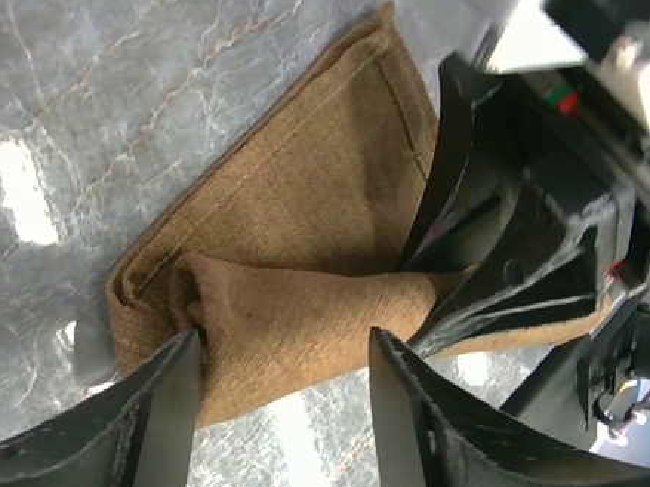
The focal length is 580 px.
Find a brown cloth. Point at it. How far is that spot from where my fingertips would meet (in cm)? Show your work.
Where the fingertips would meet: at (283, 345), depth ~ 14.9 cm
Brown cloth: at (276, 255), depth ~ 21.3 cm
Forward = object depth - fingertip depth = 21.3 - 14.9 = 6.4 cm
Right of the fingertips ~ -0.3 cm
Down from the fingertips ~ -2.5 cm
Straight-line distance = sqrt(forward**2 + right**2 + down**2) = sqrt(6.4**2 + (-0.3)**2 + (-2.5)**2) = 6.9 cm
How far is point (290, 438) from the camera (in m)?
0.237
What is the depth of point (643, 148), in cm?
14.5
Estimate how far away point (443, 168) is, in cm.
20.3
